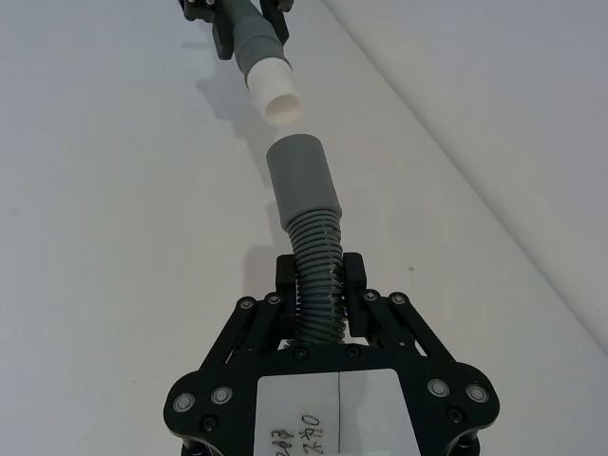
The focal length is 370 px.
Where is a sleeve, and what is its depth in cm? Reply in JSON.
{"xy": [302, 181], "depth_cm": 16.5}
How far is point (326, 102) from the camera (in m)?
0.432
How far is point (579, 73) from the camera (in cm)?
30.0
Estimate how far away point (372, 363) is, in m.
0.110
